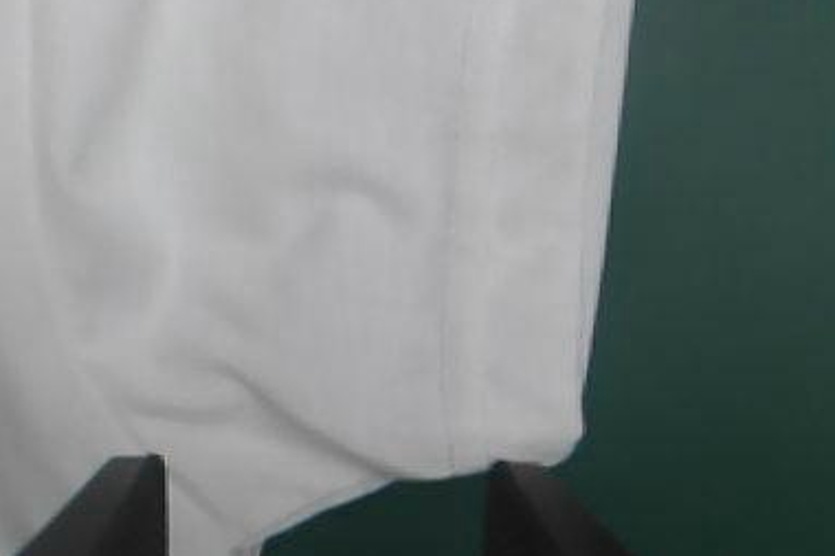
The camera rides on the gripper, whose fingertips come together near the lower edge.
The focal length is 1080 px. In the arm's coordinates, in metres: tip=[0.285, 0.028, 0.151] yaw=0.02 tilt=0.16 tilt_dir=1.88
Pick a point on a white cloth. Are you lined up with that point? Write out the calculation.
White cloth: at (73, 121)
Spot straight below the gripper: (337, 351)
Error right in the picture ≈ -0.047 m
Error up in the picture ≈ 0.040 m
Picture right, in the arm's axes = (cos(yaw), sin(yaw)) = (cos(0.02), sin(0.02)) = (1.000, 0.020)
Picture up, in the arm's axes = (-sin(yaw), cos(yaw)) = (-0.020, 1.000)
Move = error right × picture right + error up × picture up = -0.047 × (1.000, 0.020) + 0.040 × (-0.020, 1.000) = (-0.048, 0.039) m
New position = tip + move = (0.285, 0.028) + (-0.048, 0.039) = (0.237, 0.067) m
Distance to move = √((-0.048)² + 0.039²) = 0.062 m
Lined up (within 0.02 m)? 0.062 ≥ 0.02, so no
